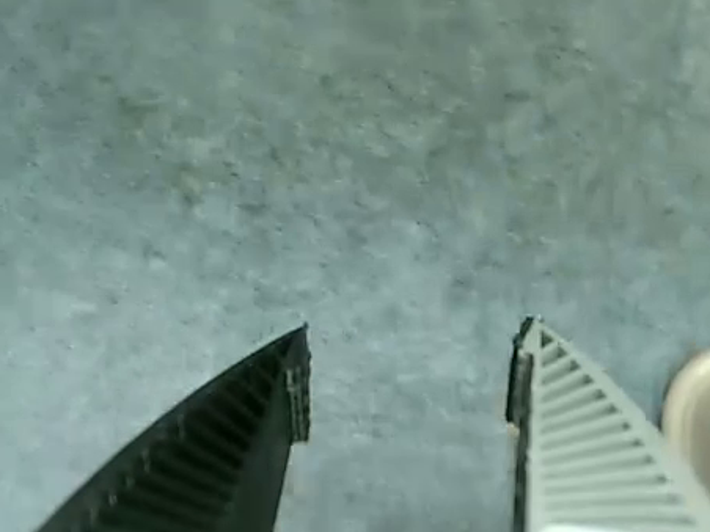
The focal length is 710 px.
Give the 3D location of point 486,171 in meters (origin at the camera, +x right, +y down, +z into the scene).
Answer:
(0.029, -0.021, 0.158)

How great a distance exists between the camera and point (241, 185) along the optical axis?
6.13 inches

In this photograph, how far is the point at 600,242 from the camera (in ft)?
0.53

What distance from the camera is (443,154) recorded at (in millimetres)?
157

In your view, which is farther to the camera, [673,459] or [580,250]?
[580,250]

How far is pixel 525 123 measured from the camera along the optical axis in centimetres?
16.0

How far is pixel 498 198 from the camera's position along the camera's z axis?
0.16 meters

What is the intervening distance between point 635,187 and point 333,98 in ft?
0.23

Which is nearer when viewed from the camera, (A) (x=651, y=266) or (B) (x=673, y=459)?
(B) (x=673, y=459)

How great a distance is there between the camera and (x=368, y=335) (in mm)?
160

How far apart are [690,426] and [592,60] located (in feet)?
0.28

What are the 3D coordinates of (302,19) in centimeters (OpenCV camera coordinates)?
(-1.2, -5.5, 15.5)

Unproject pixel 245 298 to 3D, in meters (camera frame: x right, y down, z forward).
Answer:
(-0.025, 0.007, 0.159)

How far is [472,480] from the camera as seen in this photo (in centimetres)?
16.5

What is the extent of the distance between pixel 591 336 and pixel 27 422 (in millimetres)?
130

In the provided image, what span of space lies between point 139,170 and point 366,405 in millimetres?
74

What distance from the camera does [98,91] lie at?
0.15 m

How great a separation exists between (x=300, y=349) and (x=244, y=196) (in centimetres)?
4.1

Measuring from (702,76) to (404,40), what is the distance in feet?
0.22

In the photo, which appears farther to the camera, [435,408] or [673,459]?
[435,408]

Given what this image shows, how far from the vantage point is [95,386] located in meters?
0.16
